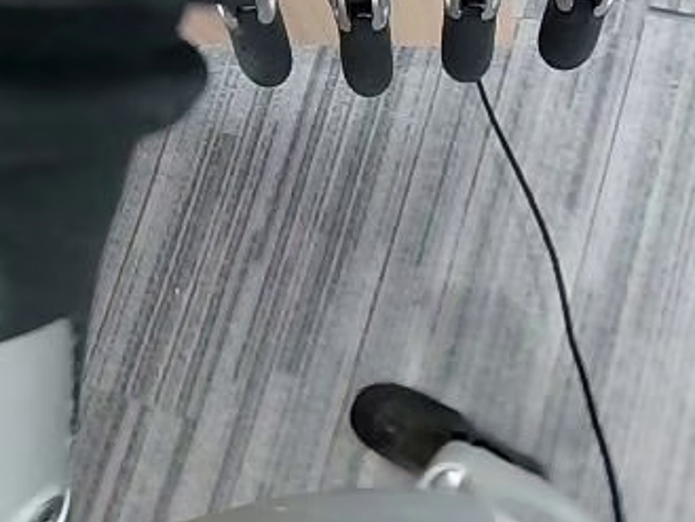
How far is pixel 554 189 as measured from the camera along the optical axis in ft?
2.03

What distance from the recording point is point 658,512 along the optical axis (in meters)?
0.58

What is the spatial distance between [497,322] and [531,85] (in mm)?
228

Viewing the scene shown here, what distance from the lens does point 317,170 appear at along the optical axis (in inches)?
26.12

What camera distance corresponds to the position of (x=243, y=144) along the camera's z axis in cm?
68.1

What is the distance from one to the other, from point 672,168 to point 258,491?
48.1 centimetres

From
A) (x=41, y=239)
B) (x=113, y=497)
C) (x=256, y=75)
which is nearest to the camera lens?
(x=41, y=239)

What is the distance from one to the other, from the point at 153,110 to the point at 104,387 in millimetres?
667

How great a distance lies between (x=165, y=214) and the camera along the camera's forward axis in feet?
2.26

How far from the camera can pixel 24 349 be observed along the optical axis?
0.226ft

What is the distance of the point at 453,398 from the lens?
0.62 m

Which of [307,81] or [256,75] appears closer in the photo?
[256,75]

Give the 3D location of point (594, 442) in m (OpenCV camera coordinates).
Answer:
(0.213, 0.156, 0.590)

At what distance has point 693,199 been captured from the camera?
23.48 inches

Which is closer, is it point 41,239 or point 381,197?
point 41,239

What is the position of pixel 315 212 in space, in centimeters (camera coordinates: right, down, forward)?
(-3.2, -4.9, 65.9)

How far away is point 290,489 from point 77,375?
58.6 cm

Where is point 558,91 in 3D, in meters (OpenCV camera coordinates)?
(0.200, -0.161, 0.629)

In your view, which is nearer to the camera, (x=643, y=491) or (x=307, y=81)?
(x=643, y=491)

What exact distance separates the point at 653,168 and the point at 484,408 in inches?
10.48

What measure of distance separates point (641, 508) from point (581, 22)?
0.53 m

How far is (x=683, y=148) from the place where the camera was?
1.978ft

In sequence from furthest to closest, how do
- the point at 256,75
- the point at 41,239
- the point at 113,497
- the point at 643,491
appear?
the point at 113,497 → the point at 643,491 → the point at 256,75 → the point at 41,239
